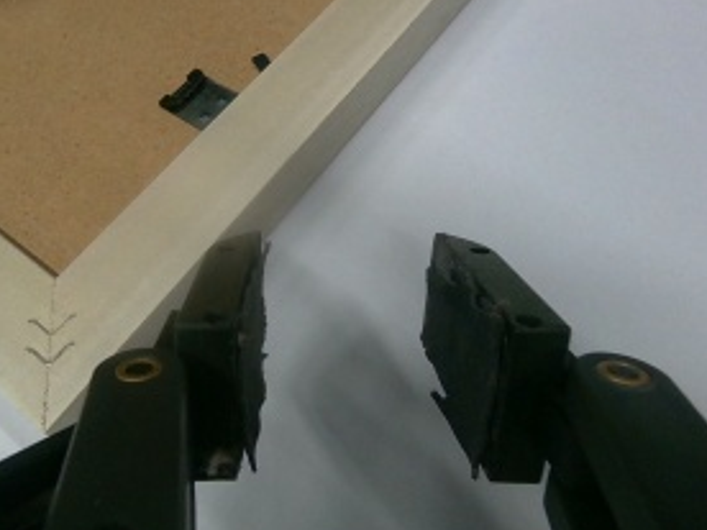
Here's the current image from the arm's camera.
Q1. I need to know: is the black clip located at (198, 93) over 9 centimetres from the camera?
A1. Yes.

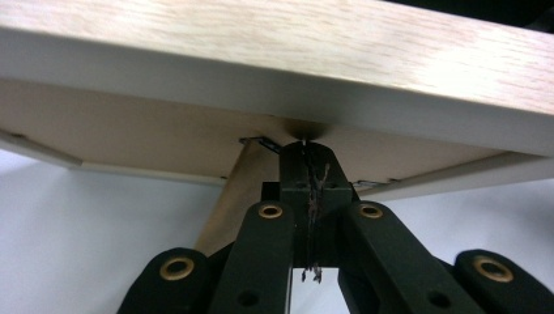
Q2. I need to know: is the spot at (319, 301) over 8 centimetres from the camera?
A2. Yes.

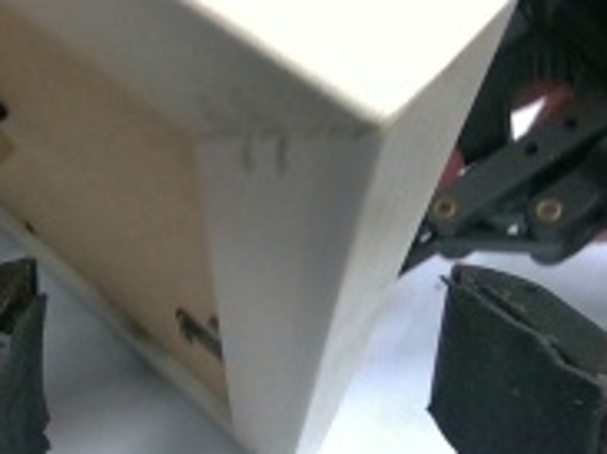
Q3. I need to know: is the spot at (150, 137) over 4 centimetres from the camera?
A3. Yes.

